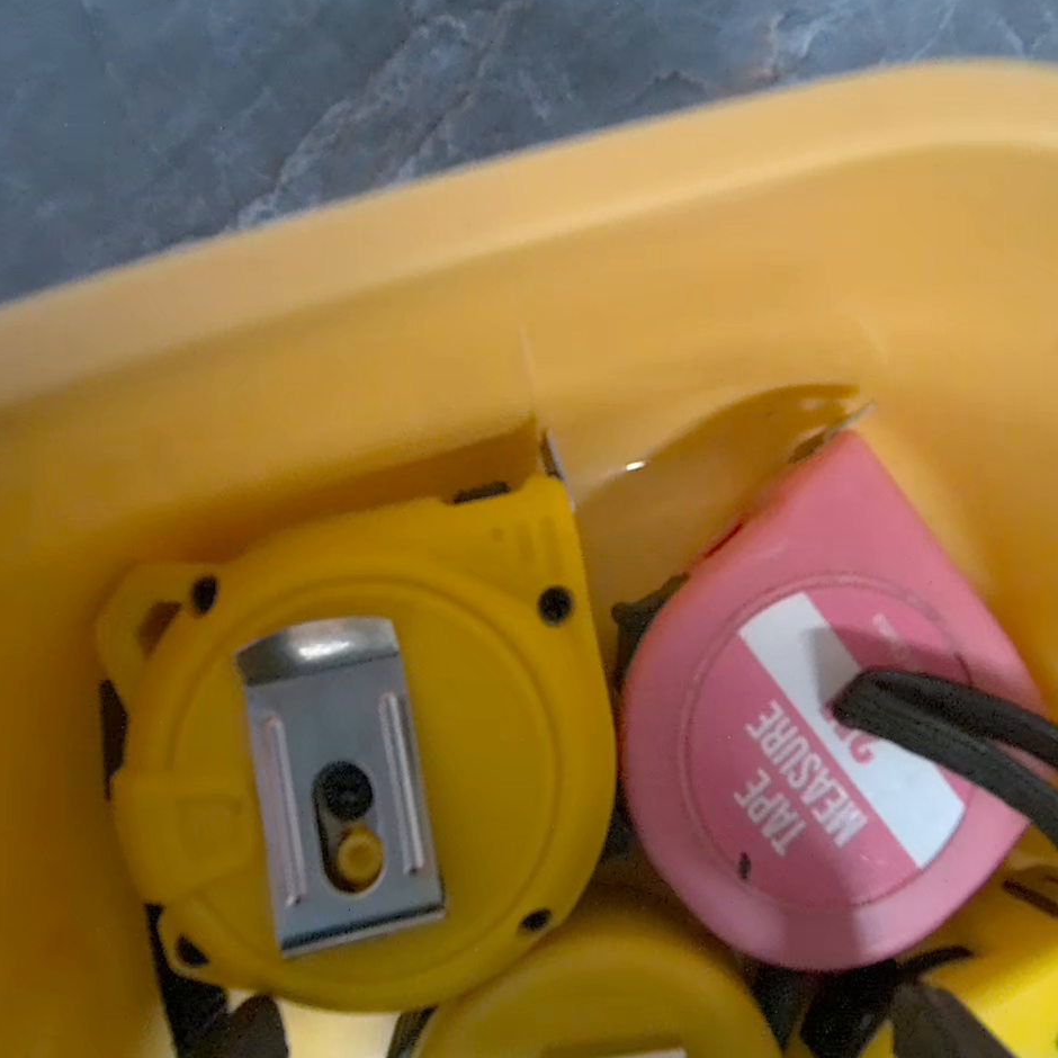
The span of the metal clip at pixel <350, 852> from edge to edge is 2 centimeters.
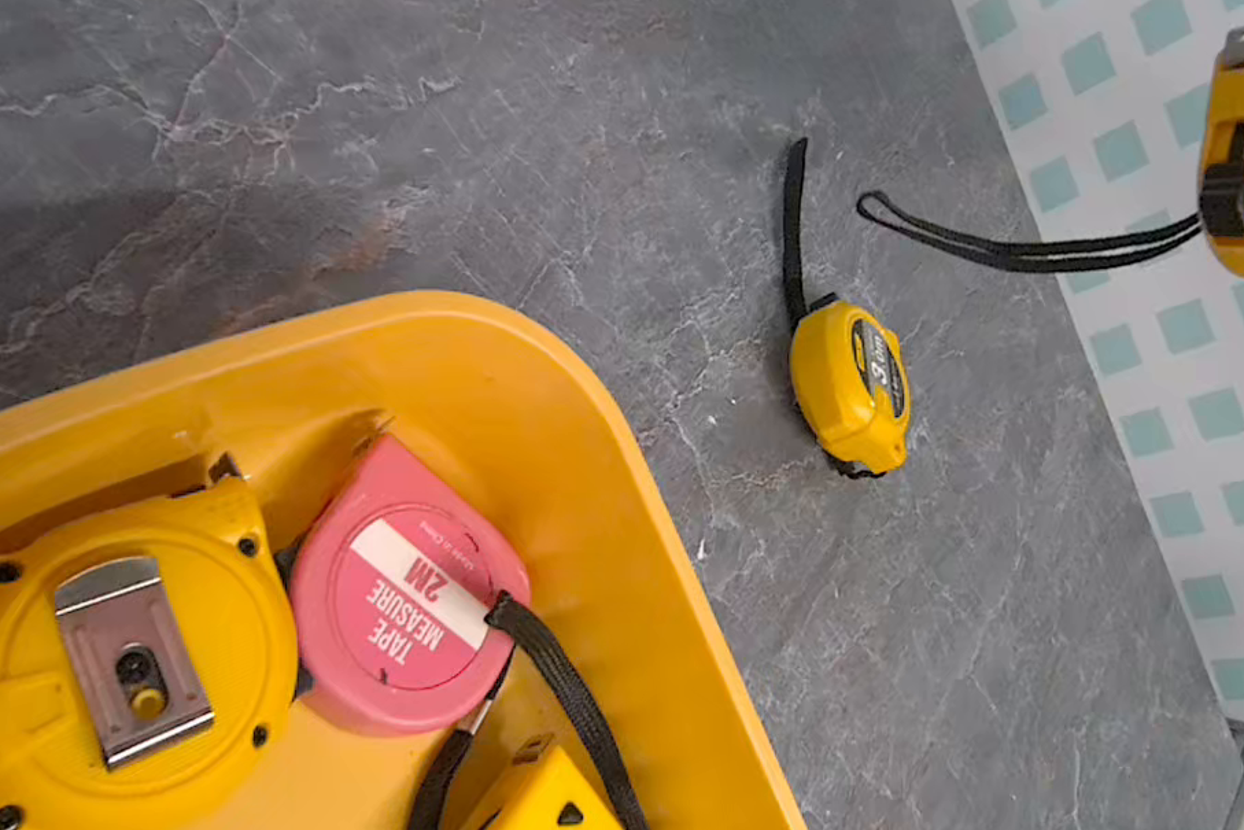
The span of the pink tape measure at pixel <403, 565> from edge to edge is 6 centimeters.
